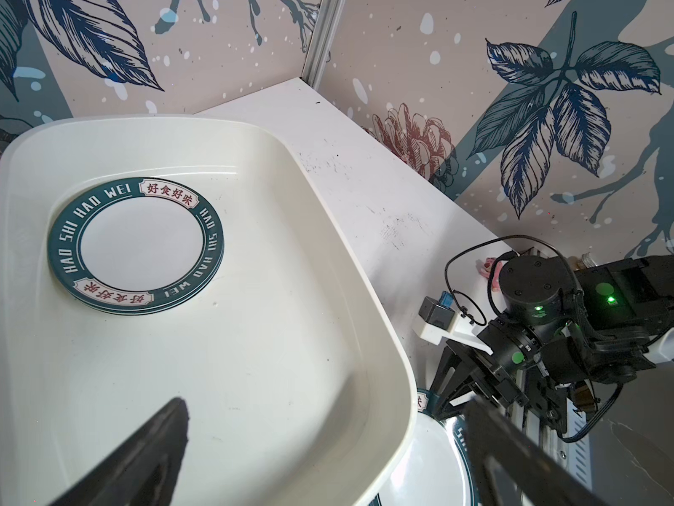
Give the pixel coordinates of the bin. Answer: 361,306
